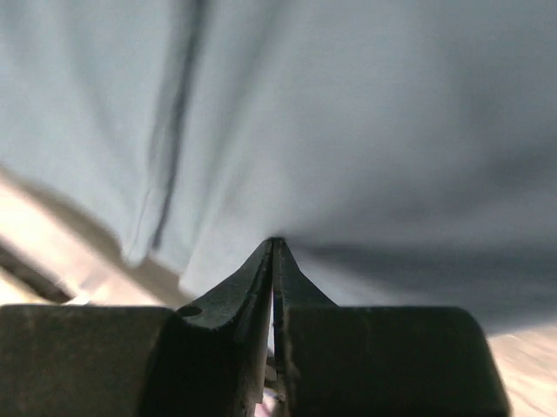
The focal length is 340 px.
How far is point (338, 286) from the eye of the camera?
0.161 meters

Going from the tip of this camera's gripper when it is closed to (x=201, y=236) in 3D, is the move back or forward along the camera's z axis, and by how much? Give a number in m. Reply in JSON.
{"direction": "forward", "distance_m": 0.047}

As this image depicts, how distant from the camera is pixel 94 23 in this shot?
12.3cm

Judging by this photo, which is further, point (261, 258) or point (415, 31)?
point (261, 258)

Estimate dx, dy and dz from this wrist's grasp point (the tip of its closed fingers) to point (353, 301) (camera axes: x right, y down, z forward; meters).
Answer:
(0.038, 0.027, 0.016)

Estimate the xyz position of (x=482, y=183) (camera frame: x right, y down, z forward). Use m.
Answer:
(0.055, -0.006, 0.094)

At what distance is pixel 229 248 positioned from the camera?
185 millimetres

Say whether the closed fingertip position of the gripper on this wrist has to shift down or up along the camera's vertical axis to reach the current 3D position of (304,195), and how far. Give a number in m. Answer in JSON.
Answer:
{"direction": "up", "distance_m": 0.023}

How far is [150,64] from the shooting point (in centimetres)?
12.2

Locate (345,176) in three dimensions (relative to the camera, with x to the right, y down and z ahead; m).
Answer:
(0.020, -0.010, 0.115)

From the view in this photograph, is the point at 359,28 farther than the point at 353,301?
No

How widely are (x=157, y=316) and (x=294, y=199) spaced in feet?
0.333

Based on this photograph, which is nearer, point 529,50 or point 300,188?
point 529,50

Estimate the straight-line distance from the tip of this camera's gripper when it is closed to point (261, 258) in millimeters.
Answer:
29

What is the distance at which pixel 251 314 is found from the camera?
73 millimetres

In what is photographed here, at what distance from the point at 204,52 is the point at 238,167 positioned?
0.045 meters

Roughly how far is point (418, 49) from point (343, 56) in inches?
0.74

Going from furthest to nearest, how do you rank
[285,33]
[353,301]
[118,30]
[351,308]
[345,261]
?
[353,301], [345,261], [118,30], [285,33], [351,308]

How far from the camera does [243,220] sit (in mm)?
160

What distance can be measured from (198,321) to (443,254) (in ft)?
0.334

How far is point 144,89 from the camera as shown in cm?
13.4

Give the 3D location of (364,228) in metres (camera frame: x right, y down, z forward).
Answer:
(0.029, 0.008, 0.126)

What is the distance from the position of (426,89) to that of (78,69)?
14.2cm

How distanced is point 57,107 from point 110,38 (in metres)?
0.076

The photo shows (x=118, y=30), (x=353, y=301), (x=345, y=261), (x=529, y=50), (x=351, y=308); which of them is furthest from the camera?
(x=353, y=301)

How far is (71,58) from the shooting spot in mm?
143

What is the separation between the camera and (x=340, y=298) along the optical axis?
0.169 meters
